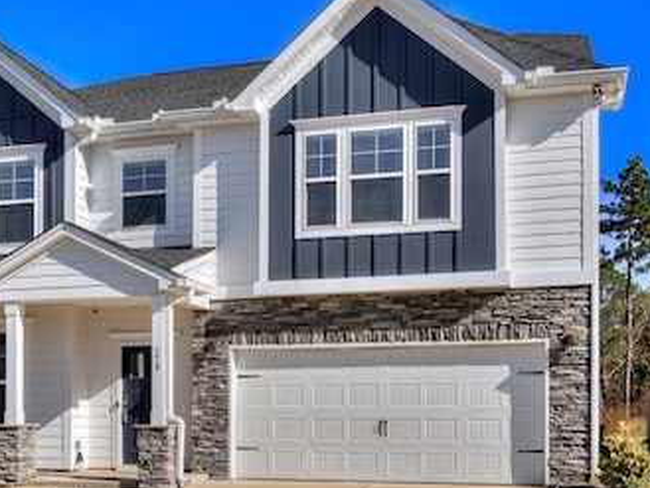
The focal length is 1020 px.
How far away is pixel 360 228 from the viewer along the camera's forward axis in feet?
50.2

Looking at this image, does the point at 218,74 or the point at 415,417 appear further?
the point at 218,74

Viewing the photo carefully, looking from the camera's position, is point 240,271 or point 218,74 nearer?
point 240,271

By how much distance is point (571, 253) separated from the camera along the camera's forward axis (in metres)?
14.9

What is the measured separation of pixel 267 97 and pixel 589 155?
476cm

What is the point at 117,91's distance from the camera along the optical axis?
19146mm

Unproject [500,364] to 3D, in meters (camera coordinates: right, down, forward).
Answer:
(2.52, 1.75, 14.95)

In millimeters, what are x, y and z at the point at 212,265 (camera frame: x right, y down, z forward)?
(-1775, 339, 15926)

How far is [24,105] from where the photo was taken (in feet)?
55.9

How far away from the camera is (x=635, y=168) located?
36346mm

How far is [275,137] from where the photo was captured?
51.5 ft

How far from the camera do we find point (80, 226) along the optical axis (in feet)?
52.0

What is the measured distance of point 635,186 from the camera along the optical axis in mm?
36766

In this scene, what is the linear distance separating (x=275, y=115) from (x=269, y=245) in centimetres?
201

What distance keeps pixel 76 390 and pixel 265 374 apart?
331 centimetres

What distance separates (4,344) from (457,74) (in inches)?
343

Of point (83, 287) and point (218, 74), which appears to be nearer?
point (83, 287)

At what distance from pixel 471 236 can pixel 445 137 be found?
1.50 meters

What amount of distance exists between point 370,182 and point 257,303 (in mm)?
2532

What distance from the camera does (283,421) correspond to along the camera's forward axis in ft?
51.0

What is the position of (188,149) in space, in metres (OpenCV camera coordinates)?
(-2.24, -1.56, 16.64)
